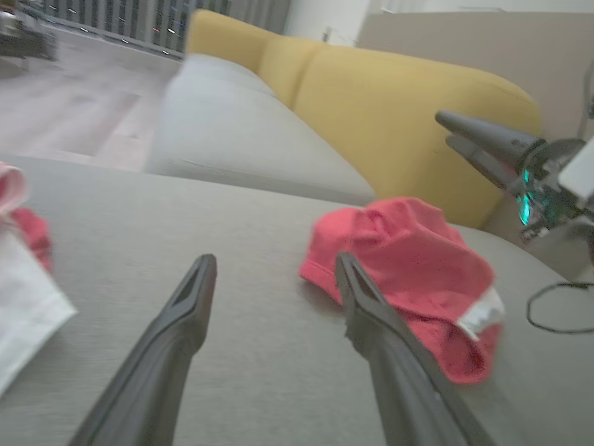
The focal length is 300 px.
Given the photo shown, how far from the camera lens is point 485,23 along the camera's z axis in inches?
41.09

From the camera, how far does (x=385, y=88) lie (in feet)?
3.108

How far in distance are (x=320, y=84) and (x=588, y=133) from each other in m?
0.987

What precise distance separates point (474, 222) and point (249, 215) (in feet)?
2.473

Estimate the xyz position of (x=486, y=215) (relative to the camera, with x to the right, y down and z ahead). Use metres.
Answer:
(0.532, -0.021, 0.886)

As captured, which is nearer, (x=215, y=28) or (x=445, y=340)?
(x=445, y=340)

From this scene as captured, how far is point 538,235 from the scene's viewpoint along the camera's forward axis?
21.5 centimetres

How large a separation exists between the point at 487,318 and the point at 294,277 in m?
0.187

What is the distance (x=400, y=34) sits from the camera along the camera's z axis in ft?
4.832

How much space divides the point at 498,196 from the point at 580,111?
0.258 meters

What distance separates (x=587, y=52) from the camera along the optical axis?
751 mm

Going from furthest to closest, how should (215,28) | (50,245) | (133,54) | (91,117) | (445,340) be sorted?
(133,54)
(215,28)
(91,117)
(445,340)
(50,245)

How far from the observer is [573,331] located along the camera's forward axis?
16.58 inches

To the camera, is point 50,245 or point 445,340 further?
point 445,340

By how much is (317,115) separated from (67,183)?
46.25 inches

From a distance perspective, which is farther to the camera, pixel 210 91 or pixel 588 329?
pixel 210 91

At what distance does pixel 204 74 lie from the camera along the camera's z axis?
4.899ft

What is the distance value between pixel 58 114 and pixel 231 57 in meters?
1.620

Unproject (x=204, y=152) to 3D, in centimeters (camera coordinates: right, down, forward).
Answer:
(-19.6, -15.0, 63.2)

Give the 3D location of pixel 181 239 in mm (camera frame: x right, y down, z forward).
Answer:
(-117, 17, 300)

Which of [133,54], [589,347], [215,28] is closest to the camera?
[589,347]

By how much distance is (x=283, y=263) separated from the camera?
0.318 metres

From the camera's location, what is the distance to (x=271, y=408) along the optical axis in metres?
0.192
